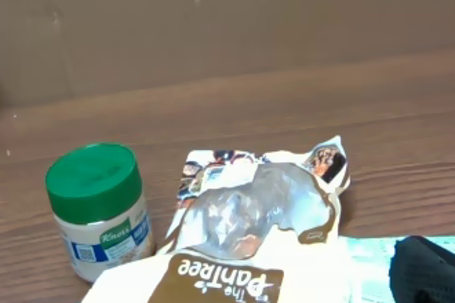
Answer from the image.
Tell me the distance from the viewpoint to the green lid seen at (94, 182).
29.8 centimeters.
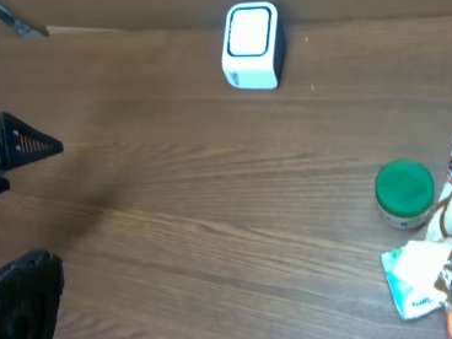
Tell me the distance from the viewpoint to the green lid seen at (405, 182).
45.6 centimeters.
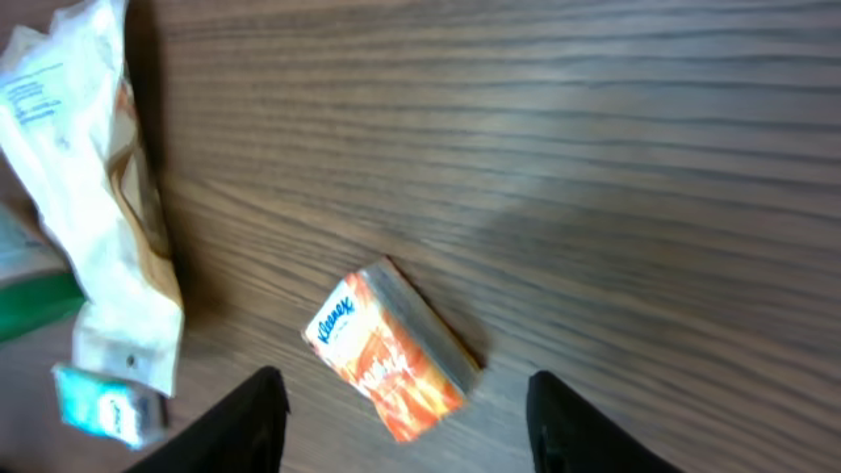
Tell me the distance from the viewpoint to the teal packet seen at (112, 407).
28.5 centimeters.
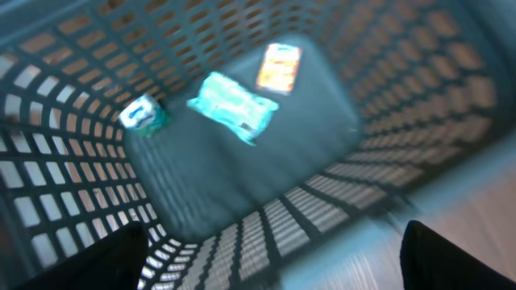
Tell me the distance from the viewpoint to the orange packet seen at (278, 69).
42.1 centimeters.
